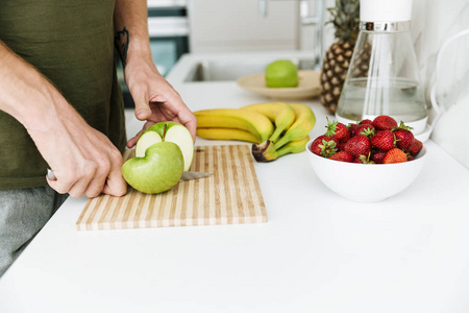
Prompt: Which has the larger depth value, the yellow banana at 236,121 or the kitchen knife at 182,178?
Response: the yellow banana

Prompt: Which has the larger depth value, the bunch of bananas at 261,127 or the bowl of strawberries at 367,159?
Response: the bunch of bananas

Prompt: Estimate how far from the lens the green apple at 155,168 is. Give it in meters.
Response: 0.946 m

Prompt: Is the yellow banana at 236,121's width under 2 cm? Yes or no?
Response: no

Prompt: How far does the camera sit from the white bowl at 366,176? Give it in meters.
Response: 0.923 m

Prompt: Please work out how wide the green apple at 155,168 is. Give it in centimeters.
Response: 7.9 cm

